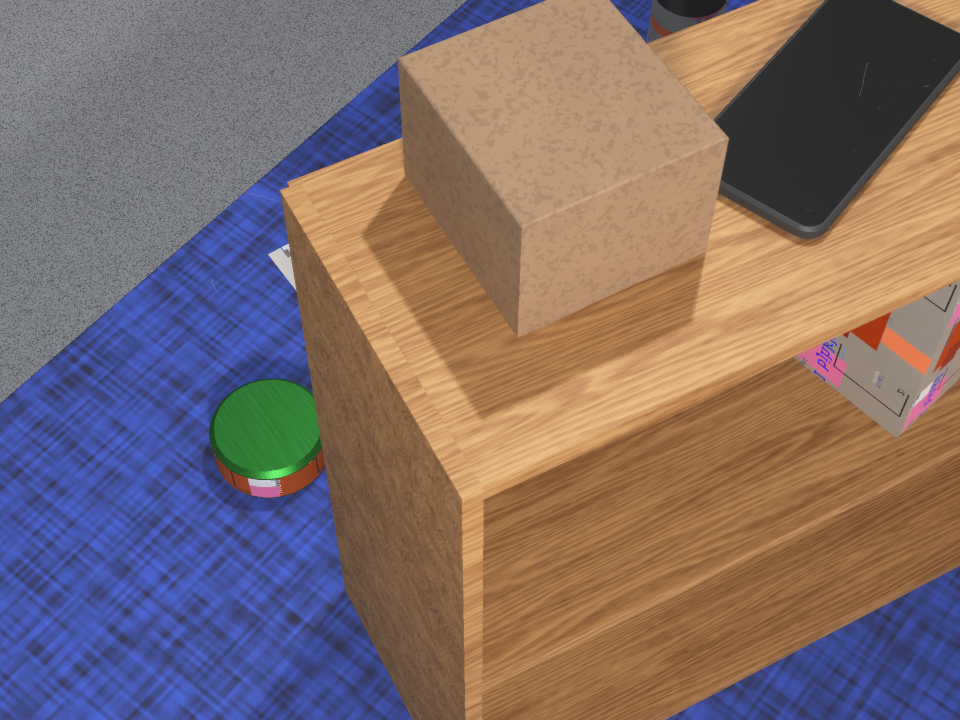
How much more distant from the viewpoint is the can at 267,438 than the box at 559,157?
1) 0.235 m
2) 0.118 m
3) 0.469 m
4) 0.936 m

3) 0.469 m

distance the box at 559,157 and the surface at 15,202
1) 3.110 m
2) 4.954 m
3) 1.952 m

3) 1.952 m

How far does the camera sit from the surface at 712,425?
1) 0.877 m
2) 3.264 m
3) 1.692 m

1) 0.877 m

